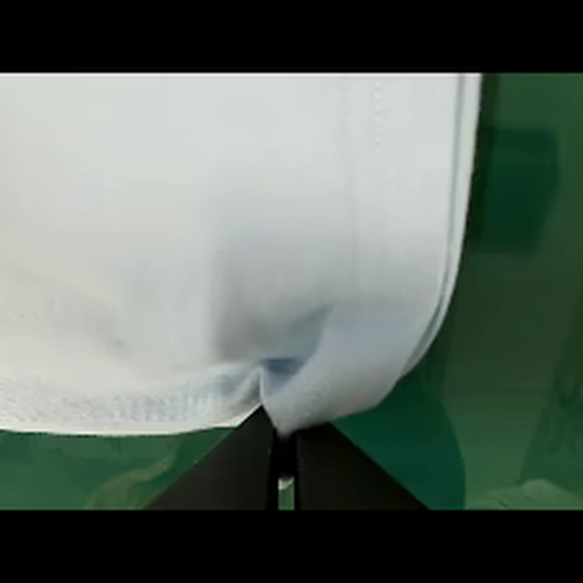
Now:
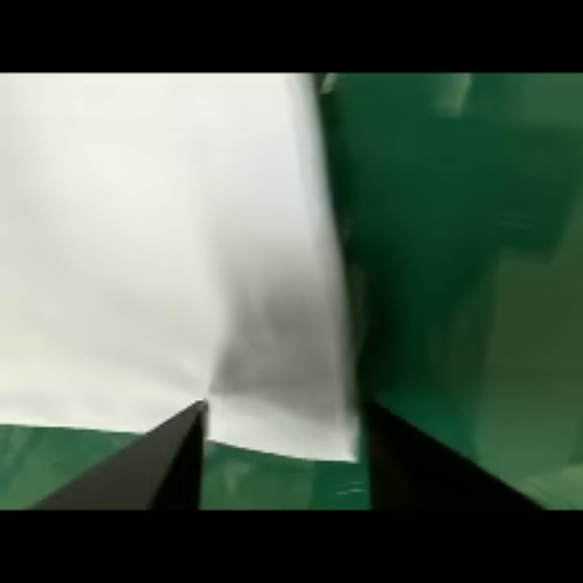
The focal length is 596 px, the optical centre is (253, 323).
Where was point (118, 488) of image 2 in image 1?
on the gripper
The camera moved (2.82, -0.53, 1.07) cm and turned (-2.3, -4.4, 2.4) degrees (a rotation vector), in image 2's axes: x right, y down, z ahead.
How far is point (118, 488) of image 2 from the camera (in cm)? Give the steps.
In image 1: it moves with the camera, so can't triangulate
Estimated depth ≈ 11.3 cm
